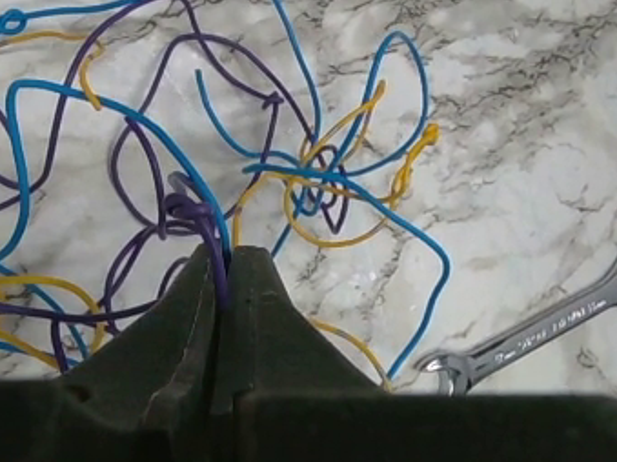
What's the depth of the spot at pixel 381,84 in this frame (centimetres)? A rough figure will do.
28

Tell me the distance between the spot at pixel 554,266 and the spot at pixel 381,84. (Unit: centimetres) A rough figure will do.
12

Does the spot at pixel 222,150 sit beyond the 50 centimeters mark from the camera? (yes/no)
no

